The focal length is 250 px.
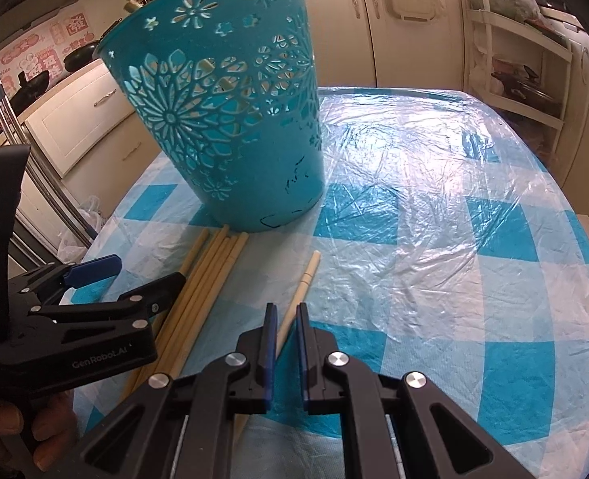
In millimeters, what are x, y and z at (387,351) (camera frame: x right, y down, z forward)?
(46, 54, 106)

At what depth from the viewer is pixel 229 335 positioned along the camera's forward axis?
0.424ft

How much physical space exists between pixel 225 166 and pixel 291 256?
6.8 cm

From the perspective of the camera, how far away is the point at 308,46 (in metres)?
0.107

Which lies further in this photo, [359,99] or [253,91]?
[359,99]

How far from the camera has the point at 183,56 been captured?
0.249 ft

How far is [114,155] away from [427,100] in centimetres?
124.2

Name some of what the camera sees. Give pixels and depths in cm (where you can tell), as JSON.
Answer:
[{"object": "white shelf rack", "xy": [524, 110]}, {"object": "teal plastic bucket", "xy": [247, 182], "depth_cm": 14.1}, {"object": "single chopstick", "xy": [308, 279], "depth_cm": 14.2}]

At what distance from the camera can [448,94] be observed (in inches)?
10.54

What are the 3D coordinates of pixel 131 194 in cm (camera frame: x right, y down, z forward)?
(-21.0, -6.1, 26.7)

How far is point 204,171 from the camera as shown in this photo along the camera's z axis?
13.4 centimetres

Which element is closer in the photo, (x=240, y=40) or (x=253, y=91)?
(x=240, y=40)

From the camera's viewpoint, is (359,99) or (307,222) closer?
(307,222)

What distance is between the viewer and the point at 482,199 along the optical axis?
5.92 inches

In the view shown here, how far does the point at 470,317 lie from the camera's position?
0.103m

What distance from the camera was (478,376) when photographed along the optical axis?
3.21 inches

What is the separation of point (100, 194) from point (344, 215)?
1.186m

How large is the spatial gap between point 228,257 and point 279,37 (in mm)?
136
